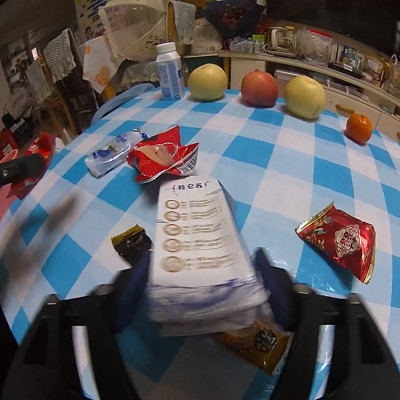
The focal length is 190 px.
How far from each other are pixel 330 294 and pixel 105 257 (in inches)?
7.65

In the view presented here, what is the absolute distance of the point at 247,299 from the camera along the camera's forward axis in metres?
0.08

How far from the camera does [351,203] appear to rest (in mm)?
158

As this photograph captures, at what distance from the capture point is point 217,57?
3.618ft

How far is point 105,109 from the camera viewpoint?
1.310 feet

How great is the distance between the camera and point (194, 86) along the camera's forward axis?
1.076 feet

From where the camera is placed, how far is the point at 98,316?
0.179ft

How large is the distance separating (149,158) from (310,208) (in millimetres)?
162

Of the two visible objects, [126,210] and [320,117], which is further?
[320,117]

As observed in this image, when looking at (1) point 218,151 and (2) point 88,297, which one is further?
(1) point 218,151

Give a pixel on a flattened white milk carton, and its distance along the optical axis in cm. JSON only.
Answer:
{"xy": [198, 233], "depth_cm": 10.9}

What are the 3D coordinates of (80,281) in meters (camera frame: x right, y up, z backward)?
(-0.110, -0.074, -0.137)

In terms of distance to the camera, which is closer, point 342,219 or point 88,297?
point 88,297

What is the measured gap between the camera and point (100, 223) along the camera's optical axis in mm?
178

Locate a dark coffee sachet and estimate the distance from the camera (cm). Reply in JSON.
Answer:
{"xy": [133, 246], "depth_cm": 14.6}

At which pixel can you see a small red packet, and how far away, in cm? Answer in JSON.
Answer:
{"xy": [343, 240], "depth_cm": 11.6}

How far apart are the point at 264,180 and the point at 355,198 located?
0.11 metres

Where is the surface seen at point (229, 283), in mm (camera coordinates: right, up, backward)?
(14, -40, -83)

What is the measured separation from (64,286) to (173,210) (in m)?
0.13

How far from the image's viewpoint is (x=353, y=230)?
0.366 ft

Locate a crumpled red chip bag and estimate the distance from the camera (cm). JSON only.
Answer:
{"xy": [164, 154], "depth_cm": 17.9}
